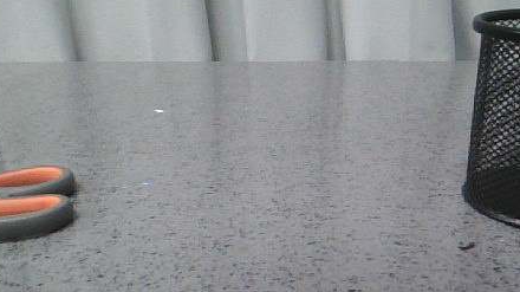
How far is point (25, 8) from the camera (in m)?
0.647
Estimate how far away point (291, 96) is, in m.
0.691
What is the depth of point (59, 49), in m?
0.669
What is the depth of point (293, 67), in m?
0.678
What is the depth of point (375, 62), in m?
0.676
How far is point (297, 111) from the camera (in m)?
0.702
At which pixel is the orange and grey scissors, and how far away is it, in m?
(21, 203), 0.302 m
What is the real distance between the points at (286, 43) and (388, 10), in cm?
12.0
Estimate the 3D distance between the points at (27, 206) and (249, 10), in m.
0.421
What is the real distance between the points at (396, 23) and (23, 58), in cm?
43.0
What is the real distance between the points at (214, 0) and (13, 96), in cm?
26.2
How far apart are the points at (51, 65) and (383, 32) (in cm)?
38.4
